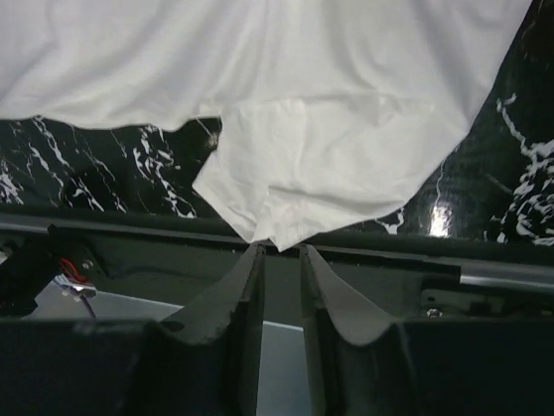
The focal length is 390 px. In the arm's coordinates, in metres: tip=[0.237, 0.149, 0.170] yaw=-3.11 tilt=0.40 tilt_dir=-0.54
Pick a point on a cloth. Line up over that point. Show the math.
Cloth: pixel (346, 72)
Going straight down, the gripper lands at: (360, 97)
Error right in the picture: about -0.009 m
Error up in the picture: about 0.016 m
Picture right, in the arm's axes = (cos(yaw), sin(yaw)) = (cos(-3.11), sin(-3.11)) = (-1.000, -0.032)
Picture up, in the arm's axes = (-sin(yaw), cos(yaw)) = (0.032, -1.000)
Move = error right * picture right + error up * picture up = -0.009 * (-1.000, -0.032) + 0.016 * (0.032, -1.000) = (0.010, -0.016) m
Target = tip + move = (0.237, 0.149) + (0.010, -0.016) = (0.247, 0.133) m
Distance to move = sqrt(0.010^2 + (-0.016)^2) = 0.019 m
Lined up already (within 0.02 m)? 0.019 < 0.02, so yes
